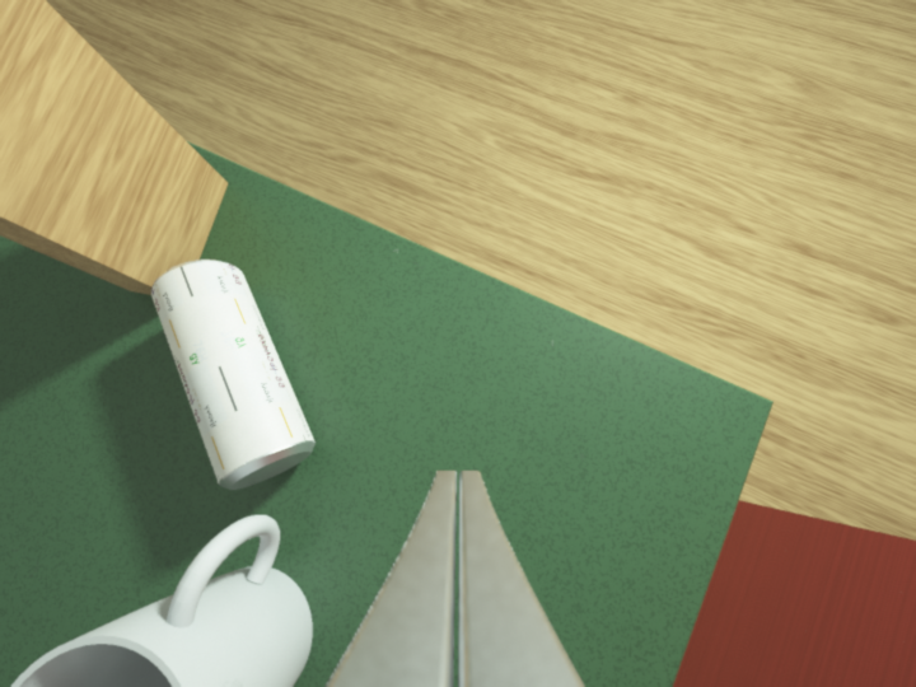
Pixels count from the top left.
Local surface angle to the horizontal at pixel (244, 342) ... 50 deg
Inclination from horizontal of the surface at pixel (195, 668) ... 90 deg
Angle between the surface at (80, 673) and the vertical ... 1 deg
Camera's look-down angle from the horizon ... 76 deg
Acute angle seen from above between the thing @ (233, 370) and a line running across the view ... 62 deg
